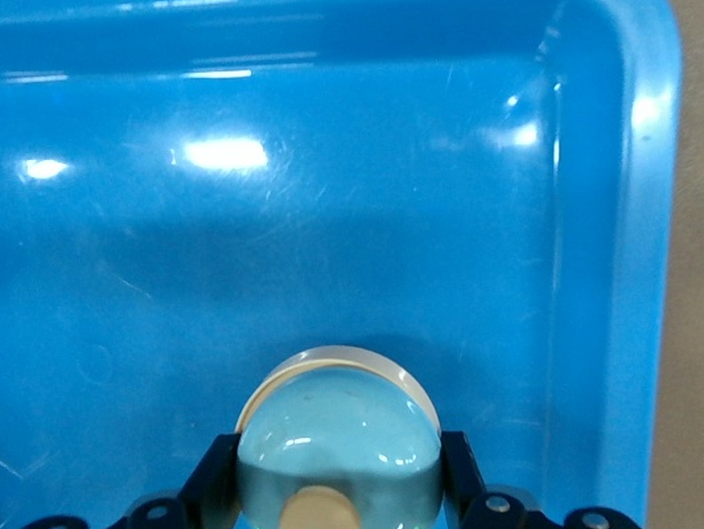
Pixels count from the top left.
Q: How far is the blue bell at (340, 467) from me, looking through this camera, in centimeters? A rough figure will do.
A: Estimated at 13 cm.
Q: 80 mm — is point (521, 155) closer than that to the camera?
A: no
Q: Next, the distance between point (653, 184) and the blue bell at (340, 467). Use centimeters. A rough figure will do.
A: The distance is about 11 cm.
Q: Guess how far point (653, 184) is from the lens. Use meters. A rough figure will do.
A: The camera is 0.13 m from point (653, 184).
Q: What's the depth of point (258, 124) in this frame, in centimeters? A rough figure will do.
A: Approximately 18 cm.
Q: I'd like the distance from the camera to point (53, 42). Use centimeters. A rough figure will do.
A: Looks like 17 cm.
